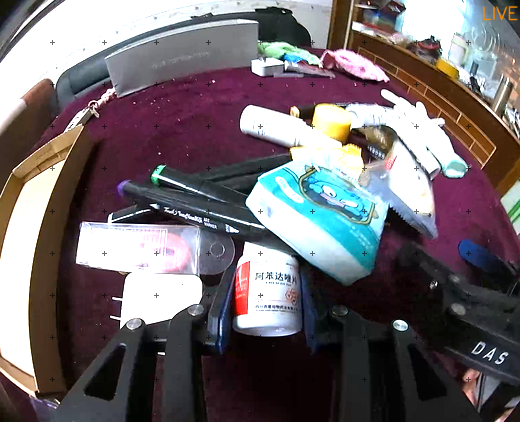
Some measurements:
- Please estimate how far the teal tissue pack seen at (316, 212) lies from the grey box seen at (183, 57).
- approx 14.6 inches
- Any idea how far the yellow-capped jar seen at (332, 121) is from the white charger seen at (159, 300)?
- ~7.6 inches
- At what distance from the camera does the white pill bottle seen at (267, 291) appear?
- 3.4 inches or so.
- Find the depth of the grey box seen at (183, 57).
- Looks like 11.0 inches.
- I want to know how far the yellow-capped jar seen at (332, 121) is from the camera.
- Approximately 6.8 inches.
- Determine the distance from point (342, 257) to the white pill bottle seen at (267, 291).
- Around 1.4 inches, point to point.
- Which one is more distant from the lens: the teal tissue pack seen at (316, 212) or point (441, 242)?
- Point (441, 242) is deeper.
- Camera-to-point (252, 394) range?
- That's 3.2 inches.
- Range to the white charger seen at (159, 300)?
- That's 3.6 inches.
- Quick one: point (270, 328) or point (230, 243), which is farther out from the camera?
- The more distant is point (230, 243).
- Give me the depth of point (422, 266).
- Somewhere near 3.2 inches.
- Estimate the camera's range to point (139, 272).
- The depth is 4.0 inches.
